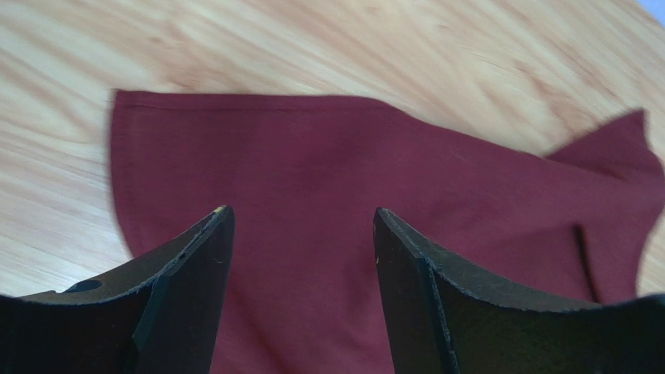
<question>Tell me how far into the scene the cloth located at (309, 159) sits, measured from the camera.</question>
<answer>25.3 centimetres</answer>
<question>Does the hand's line of travel pass the cloth at a distance of 3.5 centimetres or less?</question>
<answer>nope</answer>
